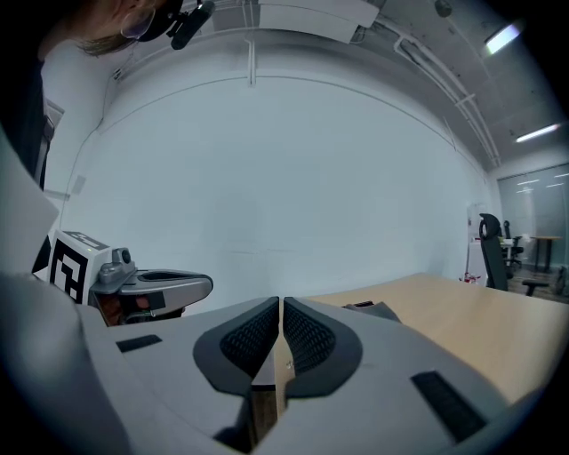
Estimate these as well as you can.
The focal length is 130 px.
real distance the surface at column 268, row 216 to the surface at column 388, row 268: 71.6cm.
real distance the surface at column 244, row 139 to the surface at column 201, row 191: 33.8cm.
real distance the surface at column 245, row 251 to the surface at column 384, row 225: 73.9cm.
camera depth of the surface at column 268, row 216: 60.0cm.
